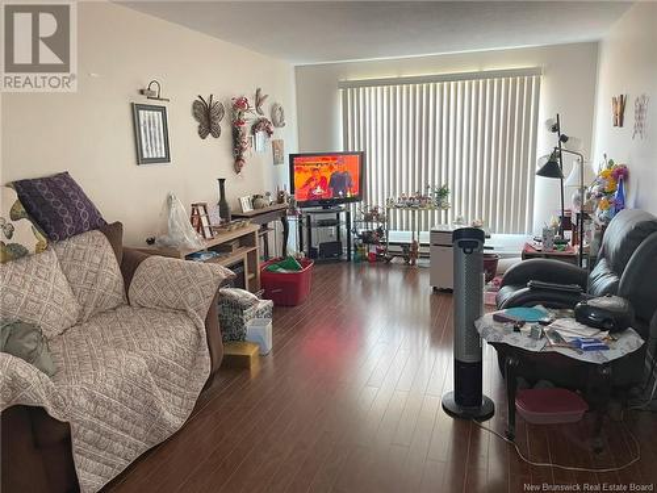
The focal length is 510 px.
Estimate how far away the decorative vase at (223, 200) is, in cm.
447.7
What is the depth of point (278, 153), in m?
5.863
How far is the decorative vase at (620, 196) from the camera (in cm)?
381.4
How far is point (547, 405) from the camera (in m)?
2.498
